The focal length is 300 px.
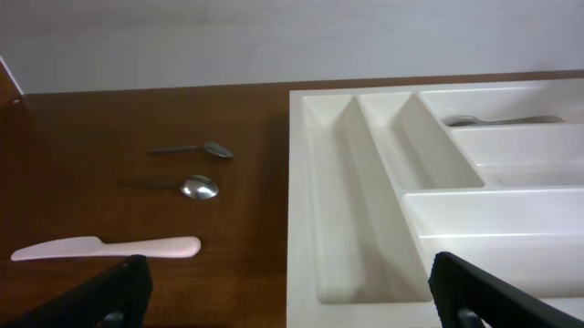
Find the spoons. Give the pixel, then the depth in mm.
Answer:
[217, 149], 392 mm

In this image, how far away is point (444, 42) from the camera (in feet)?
1.747

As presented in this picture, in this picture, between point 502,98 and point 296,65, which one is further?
point 296,65

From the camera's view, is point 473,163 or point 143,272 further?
point 473,163

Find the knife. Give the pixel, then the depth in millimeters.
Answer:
(109, 247), 278 millimeters

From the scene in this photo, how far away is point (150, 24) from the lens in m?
0.517

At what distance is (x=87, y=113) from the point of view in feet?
1.693

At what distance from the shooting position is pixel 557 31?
52.3 cm

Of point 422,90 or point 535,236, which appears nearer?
point 535,236

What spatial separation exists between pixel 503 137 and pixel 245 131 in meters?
0.328

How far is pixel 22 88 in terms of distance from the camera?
1.914 ft

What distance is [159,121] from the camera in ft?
1.567

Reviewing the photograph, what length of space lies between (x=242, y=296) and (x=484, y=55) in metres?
0.591

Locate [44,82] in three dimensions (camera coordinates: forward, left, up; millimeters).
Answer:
(576, 489, 162)

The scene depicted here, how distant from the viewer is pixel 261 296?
0.235 meters

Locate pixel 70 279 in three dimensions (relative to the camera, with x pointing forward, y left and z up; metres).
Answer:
(0.256, 0.194, -0.100)

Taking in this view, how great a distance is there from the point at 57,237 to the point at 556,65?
82.4 centimetres

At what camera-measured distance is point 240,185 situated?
344mm

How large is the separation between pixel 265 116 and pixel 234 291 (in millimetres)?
294
